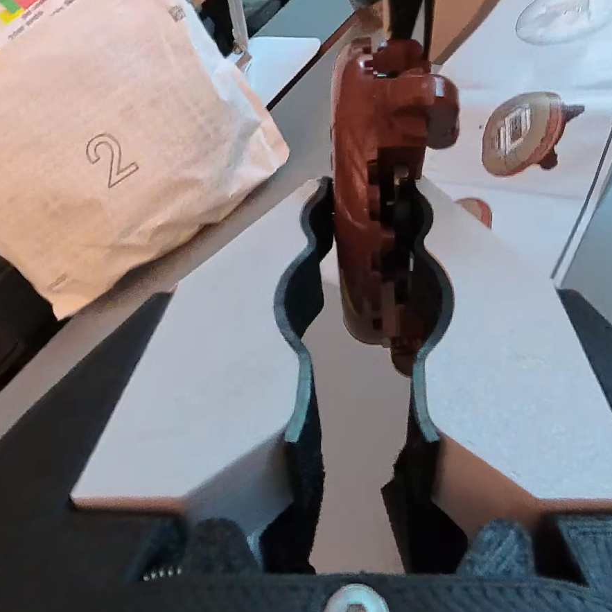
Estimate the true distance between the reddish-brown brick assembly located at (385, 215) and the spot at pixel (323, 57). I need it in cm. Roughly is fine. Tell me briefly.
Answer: Approximately 53cm.
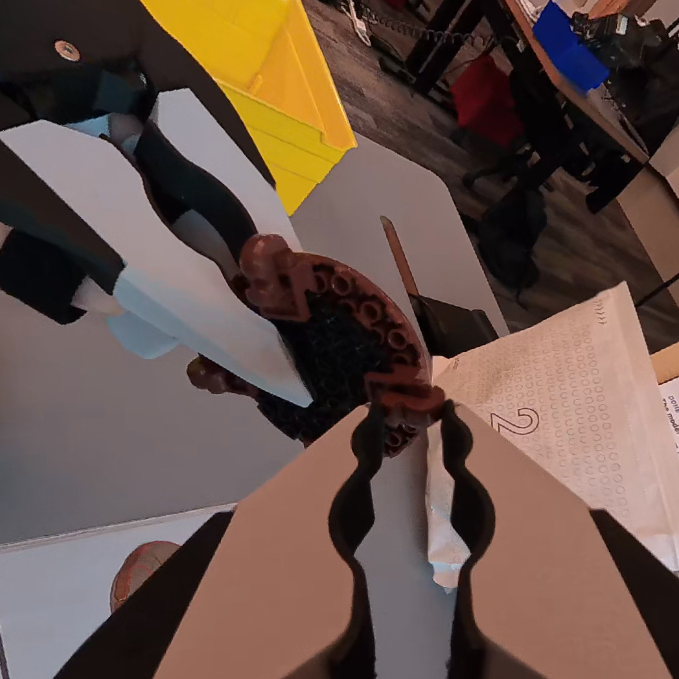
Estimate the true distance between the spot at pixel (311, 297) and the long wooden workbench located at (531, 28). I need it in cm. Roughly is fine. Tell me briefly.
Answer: Approximately 238cm.
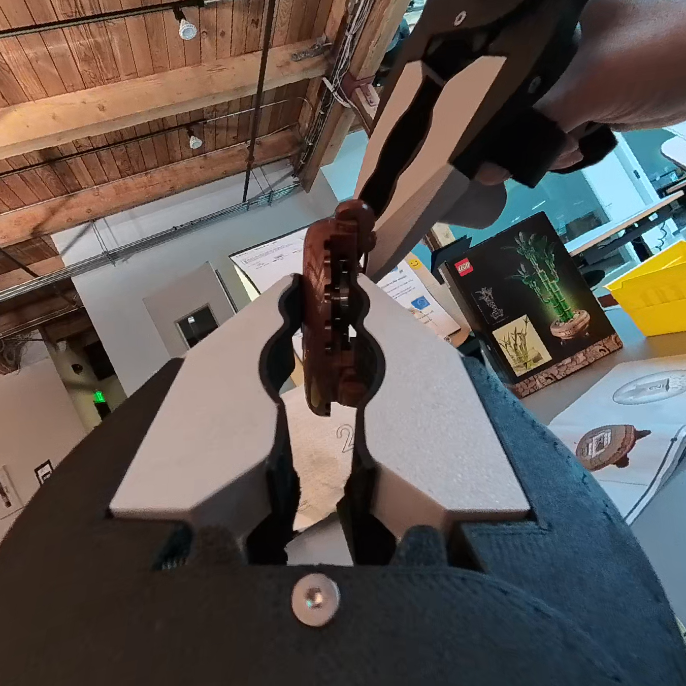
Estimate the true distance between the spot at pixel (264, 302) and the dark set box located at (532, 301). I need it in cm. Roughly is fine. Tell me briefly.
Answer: Approximately 68cm.
